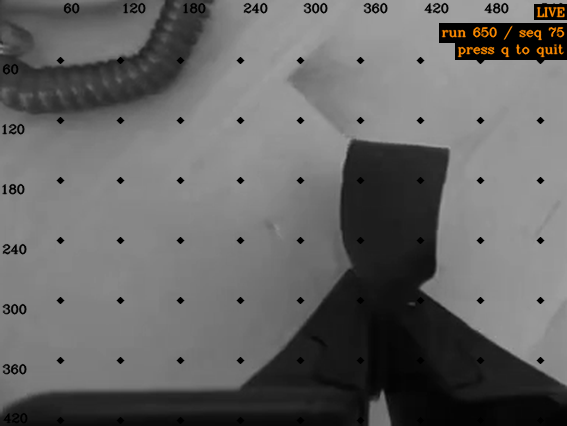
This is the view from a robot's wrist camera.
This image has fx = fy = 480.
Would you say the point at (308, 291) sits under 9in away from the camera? Yep.
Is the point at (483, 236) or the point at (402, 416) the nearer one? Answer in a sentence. Of the point at (402, 416) and the point at (483, 236), the one nearer the lens is the point at (402, 416).
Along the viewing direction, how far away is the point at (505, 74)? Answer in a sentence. Seen from the camera, the point at (505, 74) lies at a depth of 5.1in.
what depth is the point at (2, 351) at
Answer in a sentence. The z-distance from the camera to the point at (2, 351) is 4.1in.
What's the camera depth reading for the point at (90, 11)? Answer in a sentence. The distance between the lens and the point at (90, 11) is 4.4in.
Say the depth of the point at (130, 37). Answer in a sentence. The point at (130, 37) has a depth from the camera of 4.5in.
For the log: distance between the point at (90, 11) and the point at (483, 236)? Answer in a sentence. The estimated distance from the point at (483, 236) to the point at (90, 11) is 4.3in.
